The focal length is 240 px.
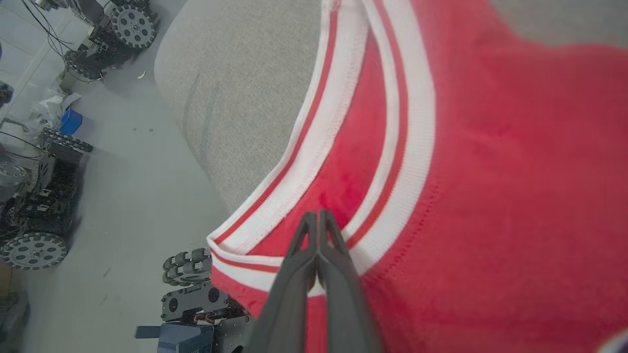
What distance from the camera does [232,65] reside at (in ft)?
0.732

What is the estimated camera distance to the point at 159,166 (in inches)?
35.28

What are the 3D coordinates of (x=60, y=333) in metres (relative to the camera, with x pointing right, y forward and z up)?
(-0.924, 0.826, -0.578)

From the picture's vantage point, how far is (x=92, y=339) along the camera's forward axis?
74.2cm

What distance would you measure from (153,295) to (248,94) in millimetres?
761

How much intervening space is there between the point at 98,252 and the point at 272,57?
1102 millimetres

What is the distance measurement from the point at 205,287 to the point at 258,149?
0.344 meters

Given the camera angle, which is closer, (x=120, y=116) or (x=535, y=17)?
(x=535, y=17)

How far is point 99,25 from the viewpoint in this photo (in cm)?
120.1

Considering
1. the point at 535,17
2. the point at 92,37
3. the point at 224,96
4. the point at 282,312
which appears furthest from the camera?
the point at 92,37

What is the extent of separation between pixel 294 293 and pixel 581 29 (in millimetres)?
158

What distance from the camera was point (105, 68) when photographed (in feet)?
4.500

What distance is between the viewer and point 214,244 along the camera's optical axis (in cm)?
15.2

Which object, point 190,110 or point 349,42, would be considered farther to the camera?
point 190,110

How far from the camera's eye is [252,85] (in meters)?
0.199

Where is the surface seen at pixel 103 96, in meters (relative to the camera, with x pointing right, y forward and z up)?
(-1.184, 1.330, 0.446)

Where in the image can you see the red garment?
(490, 171)

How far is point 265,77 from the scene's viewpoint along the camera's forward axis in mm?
192
